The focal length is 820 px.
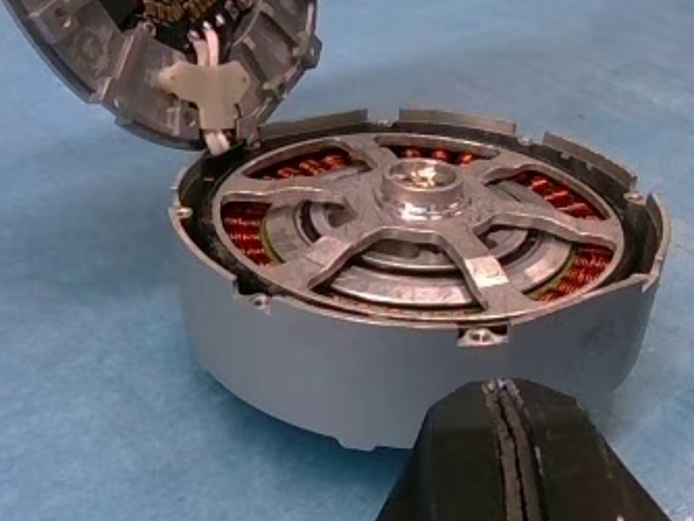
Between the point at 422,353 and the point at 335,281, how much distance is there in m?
0.02

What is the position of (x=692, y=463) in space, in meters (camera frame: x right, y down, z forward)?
(0.069, 0.041, 0.155)

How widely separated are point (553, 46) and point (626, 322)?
248 millimetres

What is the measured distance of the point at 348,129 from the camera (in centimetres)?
19.9

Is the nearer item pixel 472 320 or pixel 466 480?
pixel 466 480

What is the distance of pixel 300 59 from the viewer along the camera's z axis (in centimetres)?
19.8

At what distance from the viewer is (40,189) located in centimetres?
22.0

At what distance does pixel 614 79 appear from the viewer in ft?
1.08

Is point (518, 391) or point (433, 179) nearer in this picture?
point (518, 391)

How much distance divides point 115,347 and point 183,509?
4.7 cm

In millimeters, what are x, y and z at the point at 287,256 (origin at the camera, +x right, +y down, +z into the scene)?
(-10, -1, 146)

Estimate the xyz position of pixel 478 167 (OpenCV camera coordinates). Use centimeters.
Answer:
(2.9, -2.0, 17.7)

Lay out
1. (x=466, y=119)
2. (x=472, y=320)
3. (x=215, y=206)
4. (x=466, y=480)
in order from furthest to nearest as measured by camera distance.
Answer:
(x=466, y=119)
(x=215, y=206)
(x=472, y=320)
(x=466, y=480)

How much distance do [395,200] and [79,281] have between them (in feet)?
0.26

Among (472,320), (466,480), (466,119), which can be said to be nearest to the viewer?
(466,480)

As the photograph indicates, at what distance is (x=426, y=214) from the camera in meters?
0.15

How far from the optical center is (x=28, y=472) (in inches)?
5.68

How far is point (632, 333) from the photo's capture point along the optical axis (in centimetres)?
14.1

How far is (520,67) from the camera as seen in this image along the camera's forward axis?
33.6 cm

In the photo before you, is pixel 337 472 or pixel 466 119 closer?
pixel 337 472

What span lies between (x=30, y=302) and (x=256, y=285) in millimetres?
73

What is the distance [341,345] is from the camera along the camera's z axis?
124 mm

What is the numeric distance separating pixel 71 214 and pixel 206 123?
0.180ft
